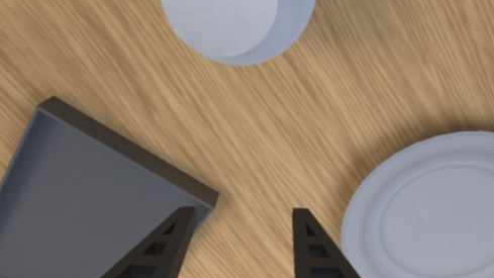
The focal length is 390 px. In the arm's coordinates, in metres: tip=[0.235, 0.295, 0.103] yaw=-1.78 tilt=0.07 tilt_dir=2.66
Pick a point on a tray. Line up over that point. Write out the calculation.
Tray: pixel (72, 209)
Spot straight below the gripper: (267, 82)
Offset right in the picture ≈ -0.135 m
Offset up in the picture ≈ -0.094 m
Picture right, in the arm's axes = (cos(yaw), sin(yaw)) = (cos(-1.78), sin(-1.78)) = (-0.208, -0.978)
Picture up, in the arm's axes = (-sin(yaw), cos(yaw)) = (0.978, -0.208)
Move = offset right × picture right + offset up × picture up = -0.135 × (-0.208, -0.978) + (-0.094) × (0.978, -0.208) = (-0.064, 0.152) m
Target = tip + move = (0.235, 0.295) + (-0.064, 0.152) = (0.171, 0.447) m
Distance to move = √((-0.064)² + 0.152²) = 0.165 m
Lined up to begin with (within 0.02 m)? 0.165 ≥ 0.02, so no
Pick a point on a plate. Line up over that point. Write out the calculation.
Plate: pixel (459, 220)
Spot straight below the gripper: (267, 82)
Offset right in the picture ≈ 0.130 m
Offset up in the picture ≈ -0.093 m
Picture right, in the arm's axes = (cos(yaw), sin(yaw)) = (cos(-1.78), sin(-1.78)) = (-0.208, -0.978)
Picture up, in the arm's axes = (-sin(yaw), cos(yaw)) = (0.978, -0.208)
Move = offset right × picture right + offset up × picture up = 0.130 × (-0.208, -0.978) + (-0.093) × (0.978, -0.208) = (-0.118, -0.108) m
Target = tip + move = (0.235, 0.295) + (-0.118, -0.108) = (0.117, 0.187) m
Distance to move = √((-0.118)² + (-0.108)²) = 0.160 m
Lined up to begin with (within 0.02 m)? 0.160 ≥ 0.02, so no
